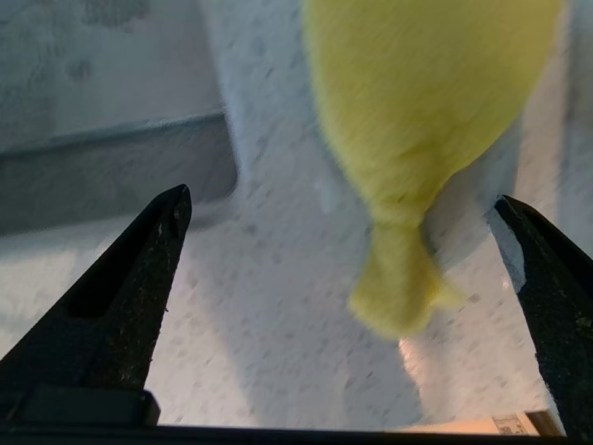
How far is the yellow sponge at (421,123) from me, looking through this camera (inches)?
4.0 in

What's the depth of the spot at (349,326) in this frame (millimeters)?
148 mm

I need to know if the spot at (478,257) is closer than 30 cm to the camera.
yes

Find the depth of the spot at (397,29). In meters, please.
0.096 m

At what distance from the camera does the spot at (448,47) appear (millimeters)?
97 mm

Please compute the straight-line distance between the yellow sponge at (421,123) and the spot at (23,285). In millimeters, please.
140 mm

